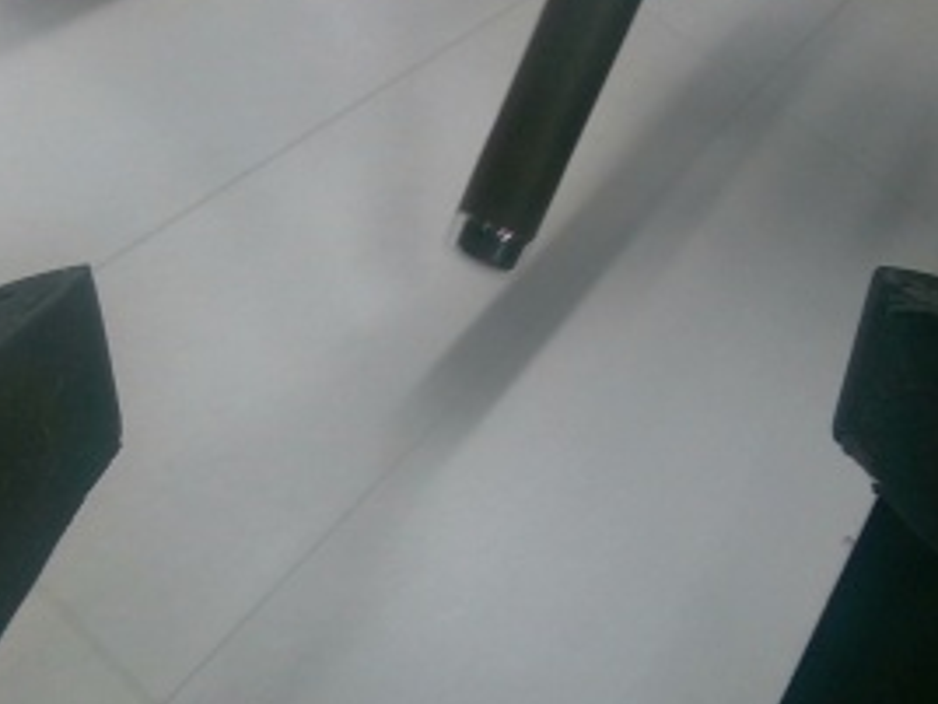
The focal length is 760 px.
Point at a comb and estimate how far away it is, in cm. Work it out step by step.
Position in the image: (551, 106)
Opposite edges: (517, 81), (590, 114)
Size in pixels = √((590 − 517)² + (114 − 81)²) = 80 px
True size ≈ 1.7 cm
Depth = focal length × true size ÷ size in pixels = 760 × 1.7 ÷ 80 = 16.1 cm
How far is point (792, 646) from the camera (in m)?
0.19
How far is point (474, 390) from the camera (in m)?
0.21
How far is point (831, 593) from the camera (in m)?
0.20
